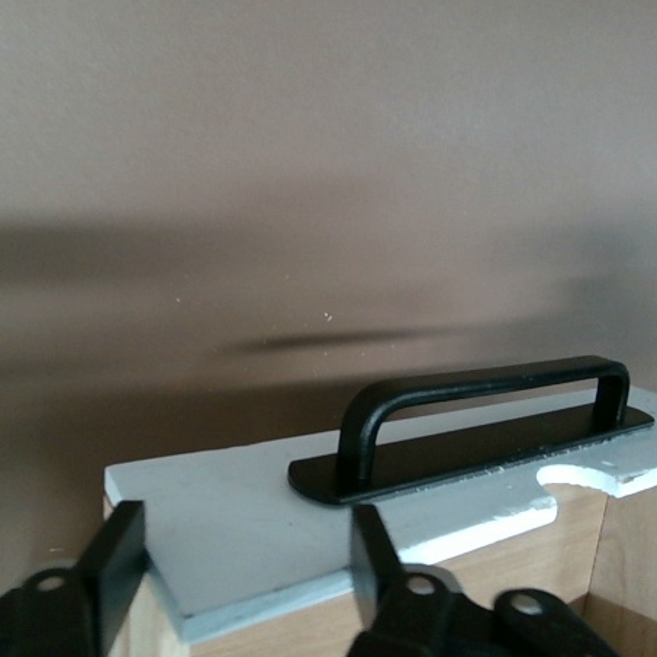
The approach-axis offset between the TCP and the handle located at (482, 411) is 9.9 cm.
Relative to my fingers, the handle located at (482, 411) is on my right.
